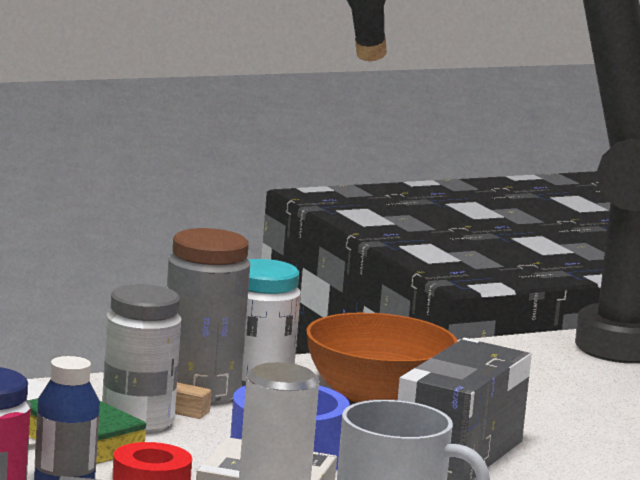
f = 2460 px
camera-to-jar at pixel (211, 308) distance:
2.07 m
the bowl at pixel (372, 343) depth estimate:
2.21 m
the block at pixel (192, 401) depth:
2.07 m
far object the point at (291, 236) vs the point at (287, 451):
the point at (291, 236)
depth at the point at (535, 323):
3.07 m
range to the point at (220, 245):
2.07 m
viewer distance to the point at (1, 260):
5.14 m
